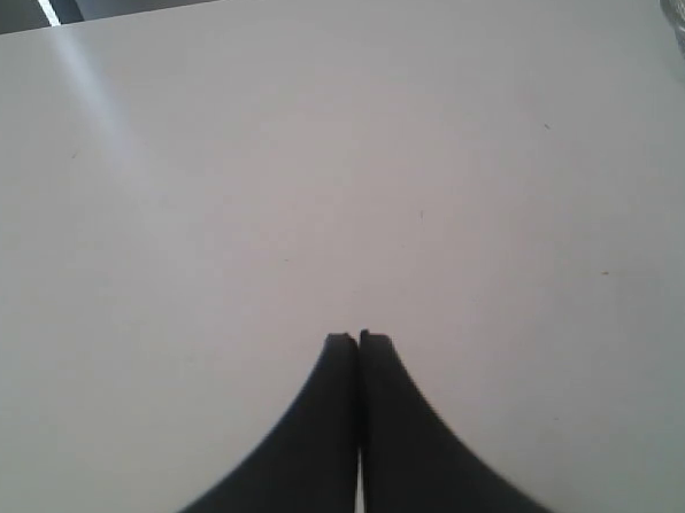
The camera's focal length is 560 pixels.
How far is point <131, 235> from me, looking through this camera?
37.3 cm

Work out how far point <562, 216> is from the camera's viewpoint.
33.1 cm

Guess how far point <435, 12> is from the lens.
55.9 cm

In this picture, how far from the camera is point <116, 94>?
52.8 cm

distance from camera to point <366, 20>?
56.9 cm

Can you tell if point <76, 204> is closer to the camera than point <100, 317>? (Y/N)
N

